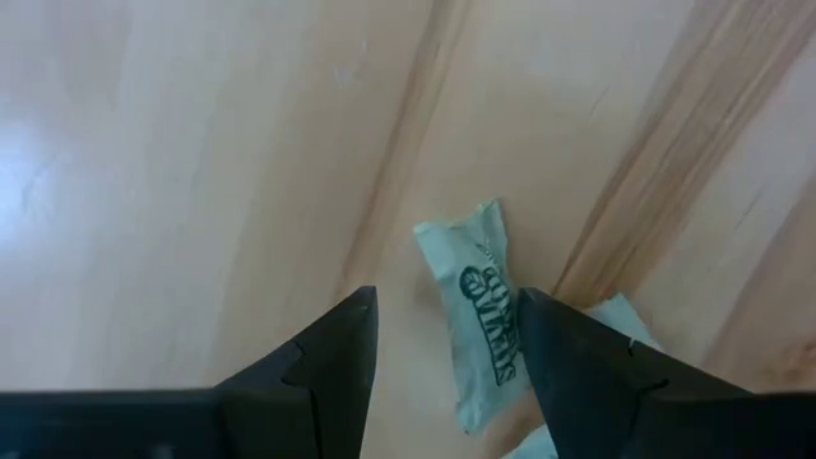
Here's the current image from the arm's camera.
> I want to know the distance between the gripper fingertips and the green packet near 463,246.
16mm
